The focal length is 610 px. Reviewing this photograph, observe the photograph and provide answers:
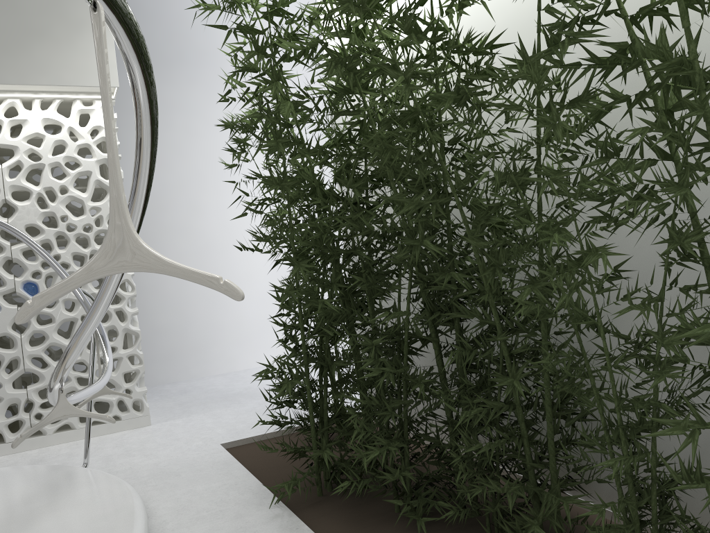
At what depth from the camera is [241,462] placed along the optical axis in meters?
4.59

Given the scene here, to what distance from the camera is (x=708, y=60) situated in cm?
238

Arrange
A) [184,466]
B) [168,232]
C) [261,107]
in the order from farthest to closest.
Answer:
[168,232] → [184,466] → [261,107]

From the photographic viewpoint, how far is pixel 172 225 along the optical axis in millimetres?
8232

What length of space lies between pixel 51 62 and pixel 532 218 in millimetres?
4604

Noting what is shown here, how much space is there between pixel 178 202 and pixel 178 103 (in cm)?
135

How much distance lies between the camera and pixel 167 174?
8.22 meters

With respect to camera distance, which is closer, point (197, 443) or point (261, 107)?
point (261, 107)

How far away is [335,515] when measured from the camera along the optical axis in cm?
345

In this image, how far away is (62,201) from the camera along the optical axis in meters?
5.61

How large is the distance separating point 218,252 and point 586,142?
263 inches

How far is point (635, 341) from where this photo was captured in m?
2.10

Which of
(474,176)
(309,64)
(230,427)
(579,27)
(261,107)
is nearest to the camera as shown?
(579,27)

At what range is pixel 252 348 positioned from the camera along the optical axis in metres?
8.65

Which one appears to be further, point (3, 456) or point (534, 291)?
point (3, 456)

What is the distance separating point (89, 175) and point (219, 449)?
2.83 metres

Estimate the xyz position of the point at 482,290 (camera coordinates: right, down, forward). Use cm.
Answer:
(58, 11, 280)

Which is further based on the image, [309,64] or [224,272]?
[309,64]

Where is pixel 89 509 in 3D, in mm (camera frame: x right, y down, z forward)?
(-1469, 1342, 3406)

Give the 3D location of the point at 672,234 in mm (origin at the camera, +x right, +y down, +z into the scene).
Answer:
(922, -92, 1788)

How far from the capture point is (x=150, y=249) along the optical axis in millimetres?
1105

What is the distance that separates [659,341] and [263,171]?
7454 millimetres

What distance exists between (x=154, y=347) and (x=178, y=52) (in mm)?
3978
